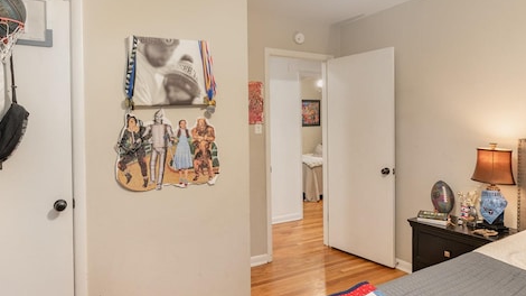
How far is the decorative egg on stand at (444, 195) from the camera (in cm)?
290.1
